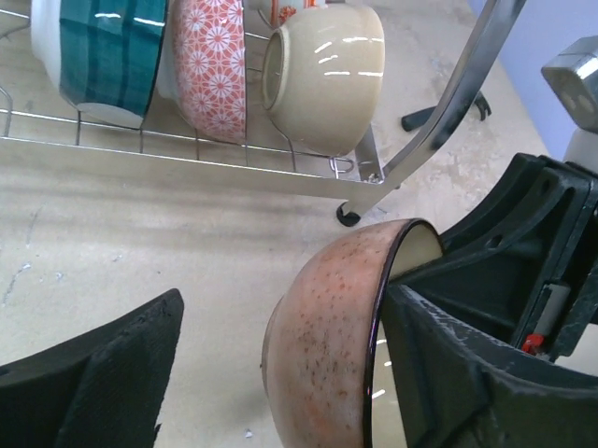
Question: What depth does the camera see the red patterned bowl at (209, 65) at? (in inches)
Answer: 9.3

Question: What depth does the camera see the surface at (169, 415) at? (in inches)
Answer: 10.3

Question: What depth does the camera see the teal checked bowl at (109, 51) at? (in inches)
Answer: 8.4

Question: What depth does the camera see the cream bowl at (324, 75) at? (in inches)
Answer: 10.5

Question: What depth does the camera see the surface at (502, 321) at? (in inches)
Answer: 7.7

Question: What depth does the camera see the surface at (113, 64) at? (in inches)
Answer: 8.5

Question: Which is at less depth: the surface at (291, 385) or the surface at (567, 287)?
Answer: surface at (291, 385)

Question: distance the surface at (569, 333) and the surface at (502, 321)
(in inches)
Answer: 1.1

